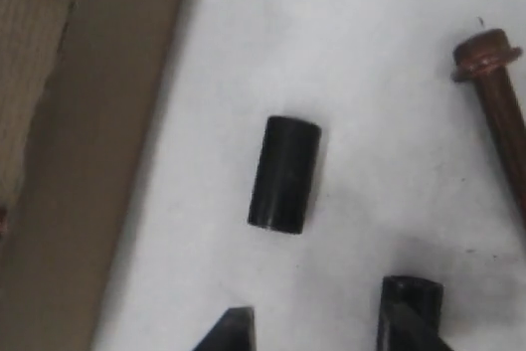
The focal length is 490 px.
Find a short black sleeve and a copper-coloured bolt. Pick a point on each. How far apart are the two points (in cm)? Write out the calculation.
Short black sleeve: at (283, 174), depth ≈ 14.3 cm
Copper-coloured bolt: at (514, 154), depth ≈ 14.0 cm
Difference across the image ≈ 6.6 cm
Depth difference = 14.3 - 14.0 = 0.3 cm
Total distance = sqrt(difference across the image^2 + depth difference^2) = sqrt(6.6^2 + 0.3^2) = 6.6 cm
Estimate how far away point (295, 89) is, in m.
0.158
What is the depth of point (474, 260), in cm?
14.9
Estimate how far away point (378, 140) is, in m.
0.154
